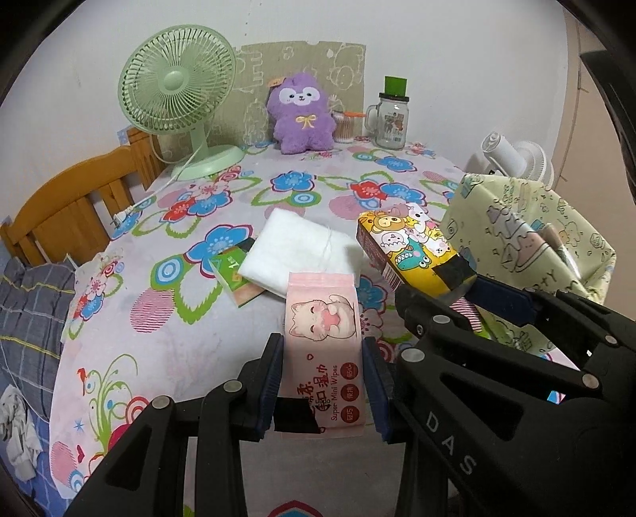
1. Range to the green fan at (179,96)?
Its depth is about 27.0cm.
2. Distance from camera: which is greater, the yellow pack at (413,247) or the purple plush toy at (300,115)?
My answer is the purple plush toy.
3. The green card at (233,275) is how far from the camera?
Maybe 20.1cm.
